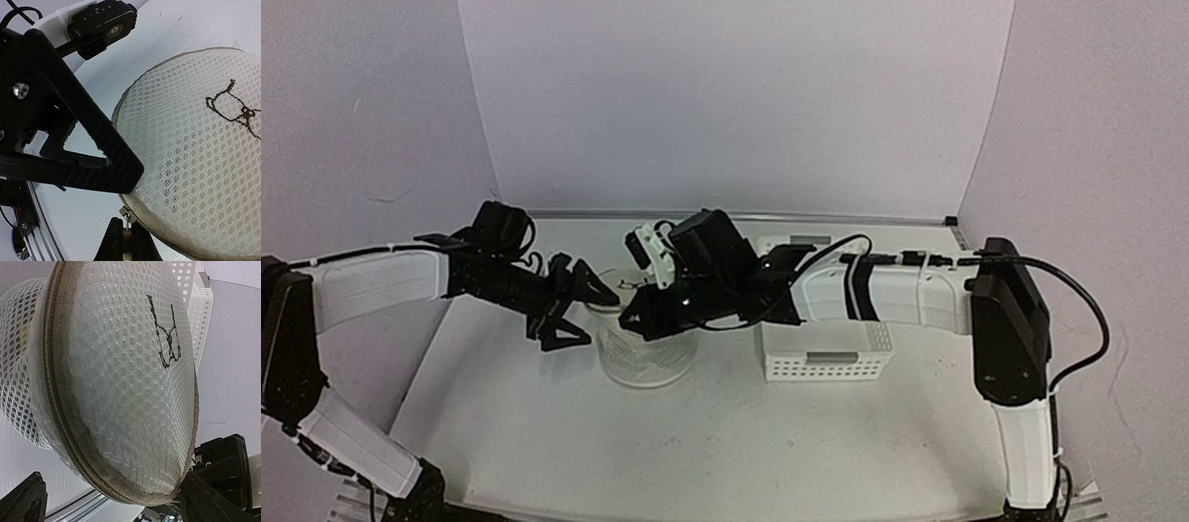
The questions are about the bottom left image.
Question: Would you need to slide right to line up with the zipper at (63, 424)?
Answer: no

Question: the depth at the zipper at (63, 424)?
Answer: 5.3cm

